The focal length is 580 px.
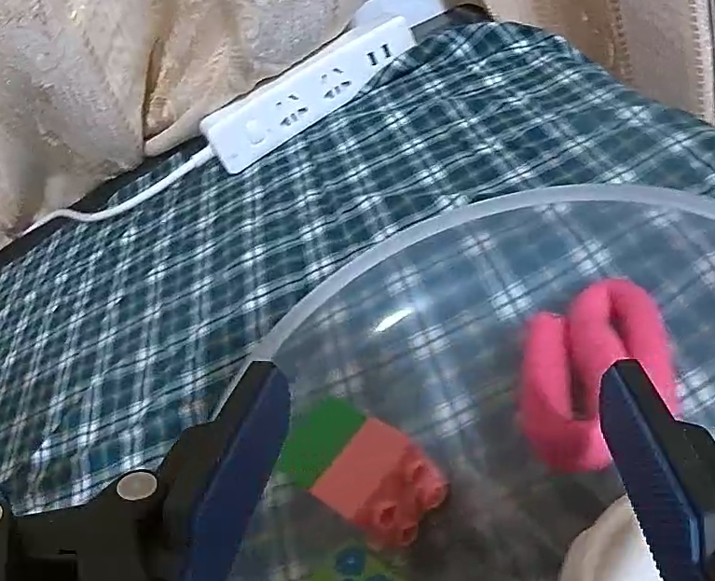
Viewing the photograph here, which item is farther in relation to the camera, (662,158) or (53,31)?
(53,31)

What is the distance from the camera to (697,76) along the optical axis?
416mm

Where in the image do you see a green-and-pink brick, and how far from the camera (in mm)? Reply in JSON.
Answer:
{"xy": [366, 463], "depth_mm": 168}

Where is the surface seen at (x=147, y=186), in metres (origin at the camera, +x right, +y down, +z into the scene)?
(-0.192, -0.088, 0.490)

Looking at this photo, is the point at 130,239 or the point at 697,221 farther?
the point at 130,239

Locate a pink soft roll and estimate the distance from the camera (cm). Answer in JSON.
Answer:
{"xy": [581, 384], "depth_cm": 16.2}

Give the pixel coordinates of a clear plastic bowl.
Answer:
(632, 202)

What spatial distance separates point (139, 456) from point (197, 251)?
15.5cm

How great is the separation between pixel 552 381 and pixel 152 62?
43.8 cm

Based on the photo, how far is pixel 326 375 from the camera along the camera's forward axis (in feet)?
0.799

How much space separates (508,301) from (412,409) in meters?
0.060

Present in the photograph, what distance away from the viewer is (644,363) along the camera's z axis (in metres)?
0.159

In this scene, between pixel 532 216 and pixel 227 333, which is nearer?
pixel 532 216

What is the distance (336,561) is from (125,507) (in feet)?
0.345

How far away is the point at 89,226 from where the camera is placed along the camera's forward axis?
19.40 inches

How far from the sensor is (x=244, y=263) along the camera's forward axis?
33.2cm

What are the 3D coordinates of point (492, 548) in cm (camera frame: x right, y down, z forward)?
(3.9, 8.2, 16.4)

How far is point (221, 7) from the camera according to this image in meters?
0.439

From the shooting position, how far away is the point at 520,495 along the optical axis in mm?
172

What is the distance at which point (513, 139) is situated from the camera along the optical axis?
0.311m
